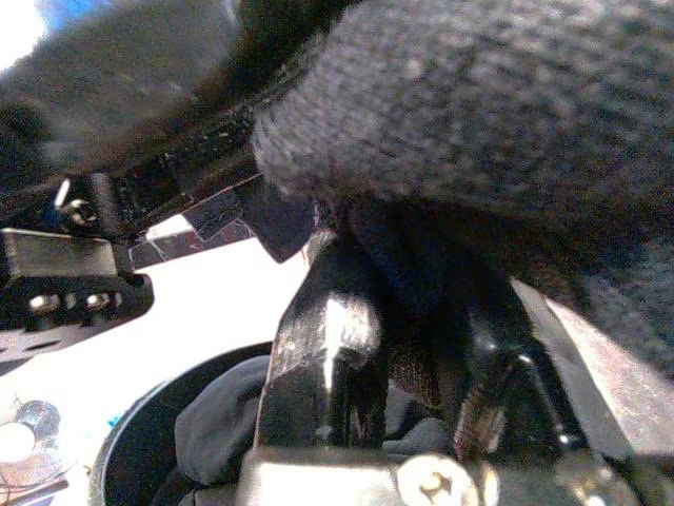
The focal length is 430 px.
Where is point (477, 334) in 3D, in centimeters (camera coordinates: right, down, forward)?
(2.0, 1.3, 6.1)

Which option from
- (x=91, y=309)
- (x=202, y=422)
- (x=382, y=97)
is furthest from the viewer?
(x=202, y=422)

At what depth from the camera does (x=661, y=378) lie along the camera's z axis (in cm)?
6.2

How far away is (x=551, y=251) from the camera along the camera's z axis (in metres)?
0.067

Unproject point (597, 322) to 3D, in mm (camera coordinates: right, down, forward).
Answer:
(40, 12, 65)

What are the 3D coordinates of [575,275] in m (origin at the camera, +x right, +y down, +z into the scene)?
(0.038, 0.005, 0.067)

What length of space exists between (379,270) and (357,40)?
0.108ft

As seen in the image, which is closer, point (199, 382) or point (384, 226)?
point (384, 226)

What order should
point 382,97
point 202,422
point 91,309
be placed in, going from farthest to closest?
1. point 202,422
2. point 91,309
3. point 382,97

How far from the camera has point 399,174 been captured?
0.180ft

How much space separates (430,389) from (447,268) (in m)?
0.023

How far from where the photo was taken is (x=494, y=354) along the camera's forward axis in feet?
0.194

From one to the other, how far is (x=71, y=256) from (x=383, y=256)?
0.245 feet

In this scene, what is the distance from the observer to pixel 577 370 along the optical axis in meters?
0.060

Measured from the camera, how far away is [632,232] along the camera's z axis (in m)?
0.060

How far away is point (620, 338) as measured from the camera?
63mm

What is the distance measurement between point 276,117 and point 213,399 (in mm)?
327

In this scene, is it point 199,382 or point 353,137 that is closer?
point 353,137

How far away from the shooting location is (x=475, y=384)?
61 millimetres

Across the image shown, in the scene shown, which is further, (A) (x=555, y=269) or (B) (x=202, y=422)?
(B) (x=202, y=422)

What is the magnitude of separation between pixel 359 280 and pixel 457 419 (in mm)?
26

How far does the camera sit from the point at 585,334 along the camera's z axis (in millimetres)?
65

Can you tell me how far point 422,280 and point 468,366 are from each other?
0.014 m
